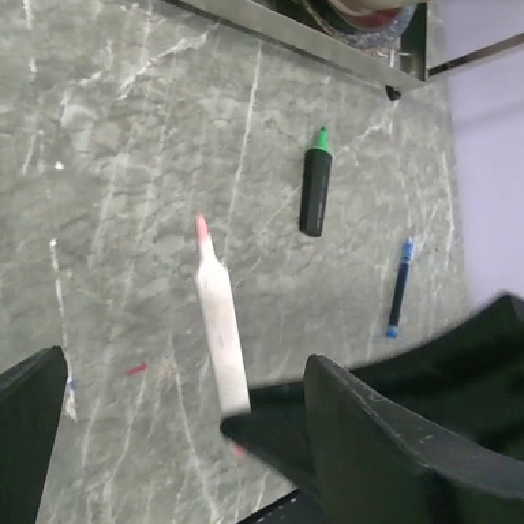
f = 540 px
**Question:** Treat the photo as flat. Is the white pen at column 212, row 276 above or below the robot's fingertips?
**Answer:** Above.

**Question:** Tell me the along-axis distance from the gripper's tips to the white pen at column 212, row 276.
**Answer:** 4.6 centimeters.

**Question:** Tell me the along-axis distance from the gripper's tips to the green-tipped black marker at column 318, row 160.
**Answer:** 30.7 centimeters.

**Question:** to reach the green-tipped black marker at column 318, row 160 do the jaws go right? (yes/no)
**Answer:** Yes.

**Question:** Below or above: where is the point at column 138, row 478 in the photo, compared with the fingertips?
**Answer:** Below.

